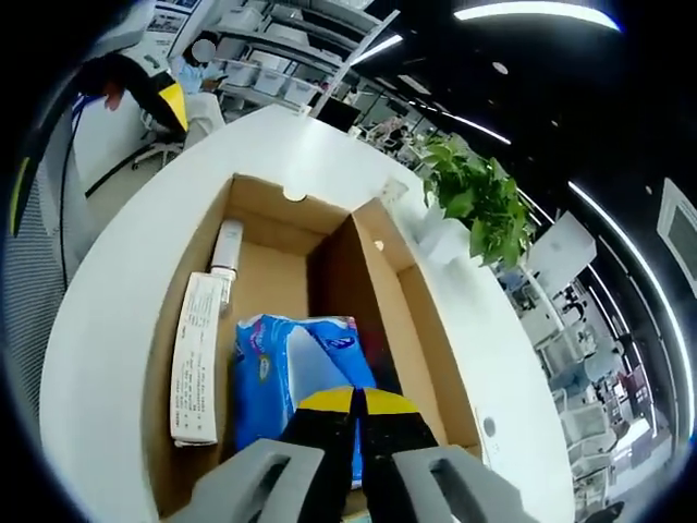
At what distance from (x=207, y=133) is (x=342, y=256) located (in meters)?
1.551

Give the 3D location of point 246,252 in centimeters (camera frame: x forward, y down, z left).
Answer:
(25.8, -3.4, 13.8)

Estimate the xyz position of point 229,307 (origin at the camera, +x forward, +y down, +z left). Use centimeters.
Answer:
(19.2, 2.7, 12.2)

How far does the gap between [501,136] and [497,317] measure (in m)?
5.382

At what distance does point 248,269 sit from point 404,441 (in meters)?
0.242

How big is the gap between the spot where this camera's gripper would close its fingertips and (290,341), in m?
0.056

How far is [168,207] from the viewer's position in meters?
0.222

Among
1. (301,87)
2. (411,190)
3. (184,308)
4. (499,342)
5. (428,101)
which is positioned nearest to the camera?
(184,308)

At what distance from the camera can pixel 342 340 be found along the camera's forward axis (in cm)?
14.8

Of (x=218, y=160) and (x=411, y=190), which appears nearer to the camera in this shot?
(x=218, y=160)

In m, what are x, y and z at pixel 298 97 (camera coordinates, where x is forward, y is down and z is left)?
(1.466, -1.565, 0.513)

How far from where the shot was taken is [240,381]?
0.129 metres

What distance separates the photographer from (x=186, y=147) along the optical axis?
3.581 ft

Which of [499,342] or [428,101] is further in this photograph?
[428,101]

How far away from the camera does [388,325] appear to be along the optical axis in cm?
18.9

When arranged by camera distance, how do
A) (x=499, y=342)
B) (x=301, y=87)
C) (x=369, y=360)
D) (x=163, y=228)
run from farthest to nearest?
(x=301, y=87) > (x=499, y=342) > (x=163, y=228) > (x=369, y=360)

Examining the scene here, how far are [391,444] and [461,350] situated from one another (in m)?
0.382

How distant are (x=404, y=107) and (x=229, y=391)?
698.2 cm

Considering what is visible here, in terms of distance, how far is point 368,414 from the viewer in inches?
3.13

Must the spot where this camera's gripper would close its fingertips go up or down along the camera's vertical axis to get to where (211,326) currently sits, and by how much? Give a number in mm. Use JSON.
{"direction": "up", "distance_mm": 25}

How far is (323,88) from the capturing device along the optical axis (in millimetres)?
1433

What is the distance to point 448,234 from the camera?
1.749 ft

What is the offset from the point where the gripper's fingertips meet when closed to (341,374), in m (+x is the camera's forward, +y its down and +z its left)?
(-0.001, 0.000, 0.021)

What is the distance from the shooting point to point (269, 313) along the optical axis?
0.744ft

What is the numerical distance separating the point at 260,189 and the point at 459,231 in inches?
18.08

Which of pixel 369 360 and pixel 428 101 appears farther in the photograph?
pixel 428 101

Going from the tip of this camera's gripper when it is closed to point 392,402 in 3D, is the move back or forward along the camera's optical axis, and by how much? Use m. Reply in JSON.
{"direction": "back", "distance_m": 0.037}
